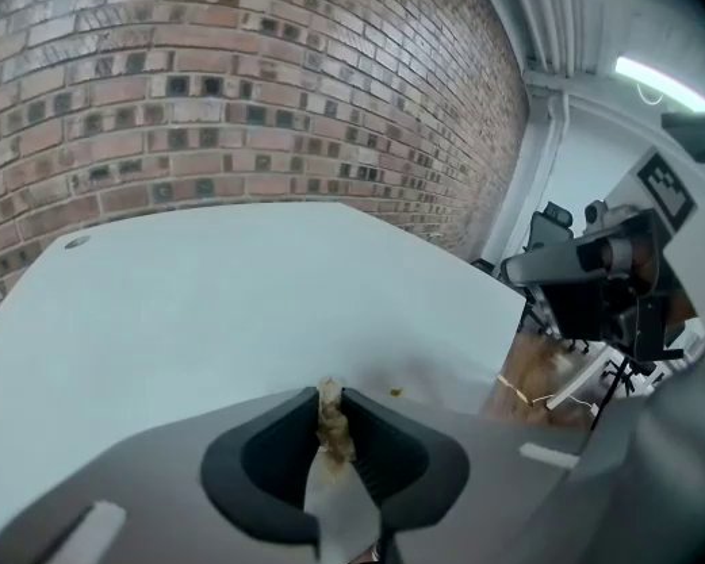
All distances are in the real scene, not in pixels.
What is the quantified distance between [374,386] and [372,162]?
0.76 m

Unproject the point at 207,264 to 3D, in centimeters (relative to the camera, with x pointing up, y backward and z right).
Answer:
(2.4, -22.6, -18.7)

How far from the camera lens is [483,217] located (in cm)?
204.1

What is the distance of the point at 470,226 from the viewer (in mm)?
1849

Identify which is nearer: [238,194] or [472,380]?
[472,380]

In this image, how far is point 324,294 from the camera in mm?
230

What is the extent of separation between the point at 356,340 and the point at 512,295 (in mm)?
331

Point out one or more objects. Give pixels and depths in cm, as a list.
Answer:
- crumpled tissue [333,433]: 9.2 cm
- counter [206,309]: 16.7 cm

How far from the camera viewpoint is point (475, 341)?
0.21 m

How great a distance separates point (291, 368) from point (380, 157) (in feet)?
2.62

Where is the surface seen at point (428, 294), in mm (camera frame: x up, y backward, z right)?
(-16, -277, 105)

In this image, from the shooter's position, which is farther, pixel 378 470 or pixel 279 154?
pixel 279 154

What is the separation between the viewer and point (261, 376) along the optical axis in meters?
0.13

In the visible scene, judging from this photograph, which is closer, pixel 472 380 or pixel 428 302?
pixel 472 380

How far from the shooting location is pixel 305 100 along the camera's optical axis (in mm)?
435

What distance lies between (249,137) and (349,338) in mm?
522

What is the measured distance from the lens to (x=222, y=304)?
6.98 inches

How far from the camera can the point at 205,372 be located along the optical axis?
0.387ft
